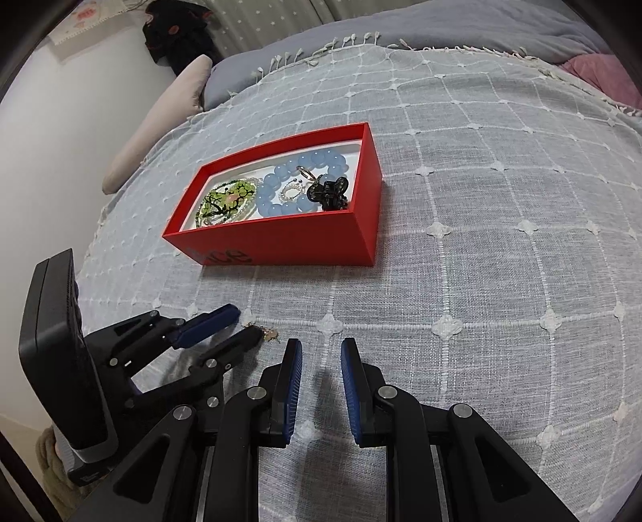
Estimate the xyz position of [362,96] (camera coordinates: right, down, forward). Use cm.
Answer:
(6.0, -27.7, 28.7)

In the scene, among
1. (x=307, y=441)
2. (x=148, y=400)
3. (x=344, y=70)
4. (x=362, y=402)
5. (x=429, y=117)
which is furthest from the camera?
(x=344, y=70)

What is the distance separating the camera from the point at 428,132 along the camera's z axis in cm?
20.5

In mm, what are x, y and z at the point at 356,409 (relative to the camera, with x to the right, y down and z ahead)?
(11, 42, 75)

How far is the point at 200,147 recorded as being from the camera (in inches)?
17.01

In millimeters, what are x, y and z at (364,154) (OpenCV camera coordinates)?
(26, -81, 140)

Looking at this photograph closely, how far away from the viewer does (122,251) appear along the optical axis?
379mm

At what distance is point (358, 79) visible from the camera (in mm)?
334

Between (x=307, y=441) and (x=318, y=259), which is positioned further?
(x=318, y=259)

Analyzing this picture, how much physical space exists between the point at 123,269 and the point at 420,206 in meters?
0.47

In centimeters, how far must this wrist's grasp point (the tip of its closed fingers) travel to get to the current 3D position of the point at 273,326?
5.9

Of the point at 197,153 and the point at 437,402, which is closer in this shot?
the point at 437,402

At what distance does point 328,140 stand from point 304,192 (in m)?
0.05

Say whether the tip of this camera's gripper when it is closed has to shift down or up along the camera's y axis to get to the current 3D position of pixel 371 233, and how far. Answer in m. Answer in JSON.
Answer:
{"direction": "up", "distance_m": 0.069}

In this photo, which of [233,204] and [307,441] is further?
[233,204]

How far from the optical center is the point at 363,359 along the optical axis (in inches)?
5.47

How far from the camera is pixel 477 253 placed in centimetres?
13.8

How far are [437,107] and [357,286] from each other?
252mm

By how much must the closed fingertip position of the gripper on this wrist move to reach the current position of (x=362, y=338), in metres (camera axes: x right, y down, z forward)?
(0.023, -0.003, 0.016)

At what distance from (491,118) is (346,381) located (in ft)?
0.99

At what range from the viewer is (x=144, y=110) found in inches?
45.55

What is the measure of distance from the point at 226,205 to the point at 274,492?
22.3 cm

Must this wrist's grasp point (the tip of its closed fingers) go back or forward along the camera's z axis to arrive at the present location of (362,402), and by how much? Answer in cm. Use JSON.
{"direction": "back", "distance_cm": 5.3}

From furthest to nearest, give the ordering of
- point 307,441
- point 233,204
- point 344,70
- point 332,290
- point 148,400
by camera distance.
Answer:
point 344,70, point 233,204, point 332,290, point 307,441, point 148,400

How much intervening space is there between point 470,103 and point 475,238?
217mm

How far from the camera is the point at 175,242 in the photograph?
7.60 inches

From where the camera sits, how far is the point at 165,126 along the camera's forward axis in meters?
0.59
